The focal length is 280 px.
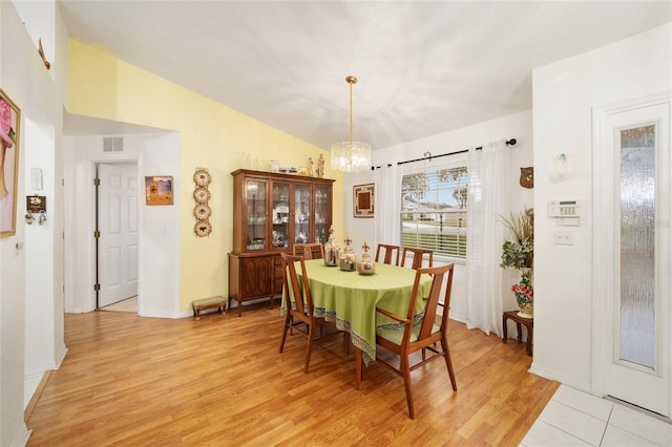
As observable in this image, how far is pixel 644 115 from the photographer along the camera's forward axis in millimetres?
1844

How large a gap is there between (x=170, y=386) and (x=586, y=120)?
12.1 ft

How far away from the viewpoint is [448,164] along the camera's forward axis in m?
3.52

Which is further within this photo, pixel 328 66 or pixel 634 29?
pixel 328 66

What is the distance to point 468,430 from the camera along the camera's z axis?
5.49 feet

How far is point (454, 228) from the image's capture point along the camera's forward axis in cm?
355

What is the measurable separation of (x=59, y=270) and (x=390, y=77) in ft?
11.5

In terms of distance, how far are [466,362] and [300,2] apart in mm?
3177

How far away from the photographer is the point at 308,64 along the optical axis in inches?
102

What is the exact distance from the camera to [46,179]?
2.30 m

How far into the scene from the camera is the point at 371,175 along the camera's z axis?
4.56 meters

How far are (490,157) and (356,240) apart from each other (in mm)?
2457

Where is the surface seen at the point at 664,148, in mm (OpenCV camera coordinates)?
(2117, -484, 1787)

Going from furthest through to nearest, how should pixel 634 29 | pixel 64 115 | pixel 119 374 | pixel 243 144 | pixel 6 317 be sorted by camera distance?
pixel 243 144 → pixel 64 115 → pixel 119 374 → pixel 634 29 → pixel 6 317

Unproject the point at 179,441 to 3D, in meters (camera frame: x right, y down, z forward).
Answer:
(-0.90, 1.24, 1.58)

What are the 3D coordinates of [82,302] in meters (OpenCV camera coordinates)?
(-3.36, 1.05, 3.67)

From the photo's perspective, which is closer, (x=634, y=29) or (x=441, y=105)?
(x=634, y=29)

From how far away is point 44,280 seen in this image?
229 centimetres

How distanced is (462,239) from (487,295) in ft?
2.42

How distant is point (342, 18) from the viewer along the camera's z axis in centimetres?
203

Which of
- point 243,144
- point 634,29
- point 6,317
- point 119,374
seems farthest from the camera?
point 243,144

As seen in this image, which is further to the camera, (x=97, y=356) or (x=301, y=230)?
(x=301, y=230)

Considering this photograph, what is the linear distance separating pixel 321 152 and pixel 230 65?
2.15 metres
